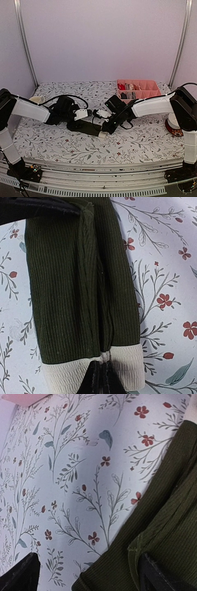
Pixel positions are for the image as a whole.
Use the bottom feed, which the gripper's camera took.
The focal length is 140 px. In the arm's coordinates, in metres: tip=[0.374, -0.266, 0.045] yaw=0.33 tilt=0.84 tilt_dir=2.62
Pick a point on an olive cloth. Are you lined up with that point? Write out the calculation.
Olive cloth: pixel (179, 517)
Going straight down, the gripper lands at: (111, 550)
Offset right in the picture: about 0.060 m
Offset up in the picture: about 0.031 m
Picture right, in the arm's axes = (cos(yaw), sin(yaw)) = (cos(0.33), sin(0.33)) = (0.946, 0.324)
Picture up, in the arm's axes = (-sin(yaw), cos(yaw)) = (-0.324, 0.946)
Move = offset right * picture right + offset up * picture up = 0.060 * (0.946, 0.324) + 0.031 * (-0.324, 0.946) = (0.047, 0.049) m
Target = tip + move = (0.374, -0.266) + (0.047, 0.049) = (0.421, -0.217) m
Length of the move = sqrt(0.047^2 + 0.049^2) = 0.068 m
Lined up (within 0.02 m)? 0.068 >= 0.02, so no
